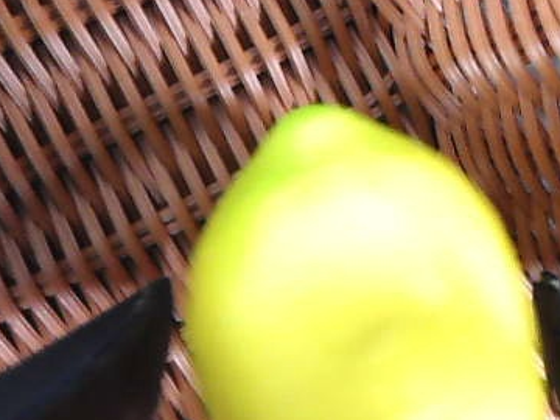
1. Checking: how far is the lemon seen at column 366, row 325 from my camera right now? Give it in mm.
98 millimetres
2. is the point at column 380, row 136 more distant from the lens than the point at column 212, row 97
(yes/no)
No
3. How far away does the point at column 22, row 381 sit from the point where this was shot? Give it in mm.
97 millimetres
4. Measured from the camera, is the point at column 139, row 318 farther than the point at column 196, row 100? (yes/no)
No
5. For this image, determine the depth of the point at column 461, row 59. Give it in mm.
131 millimetres
6. Given 230 millimetres, is the point at column 456, row 353 nearer the camera than that? (yes/no)
Yes
